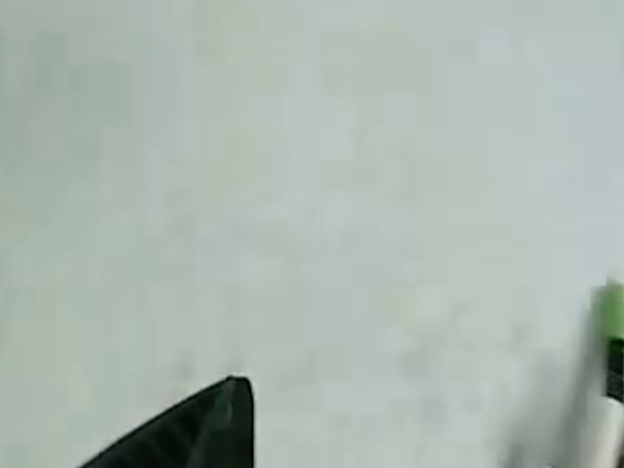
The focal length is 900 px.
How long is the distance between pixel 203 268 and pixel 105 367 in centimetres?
5.3

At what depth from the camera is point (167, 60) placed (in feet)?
1.193

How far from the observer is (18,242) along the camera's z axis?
334 mm

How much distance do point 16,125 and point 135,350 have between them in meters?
0.098

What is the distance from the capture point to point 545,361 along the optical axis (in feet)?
1.210

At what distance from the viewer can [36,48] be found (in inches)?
13.92

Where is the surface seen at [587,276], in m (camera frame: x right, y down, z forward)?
(0.115, 0.018, 0.381)

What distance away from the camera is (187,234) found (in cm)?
34.9

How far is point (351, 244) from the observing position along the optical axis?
362 millimetres

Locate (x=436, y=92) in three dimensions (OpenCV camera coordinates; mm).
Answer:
(53, -60, 386)

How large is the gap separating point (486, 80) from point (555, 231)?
7.1 cm

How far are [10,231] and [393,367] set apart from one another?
156 millimetres

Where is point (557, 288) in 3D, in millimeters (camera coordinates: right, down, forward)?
(102, 23, 377)

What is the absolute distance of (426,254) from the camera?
0.369 metres

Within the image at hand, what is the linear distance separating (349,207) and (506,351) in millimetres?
86

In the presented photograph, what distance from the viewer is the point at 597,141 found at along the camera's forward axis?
397 millimetres

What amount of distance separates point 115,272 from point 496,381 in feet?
0.515

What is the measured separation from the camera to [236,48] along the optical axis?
37.1 cm
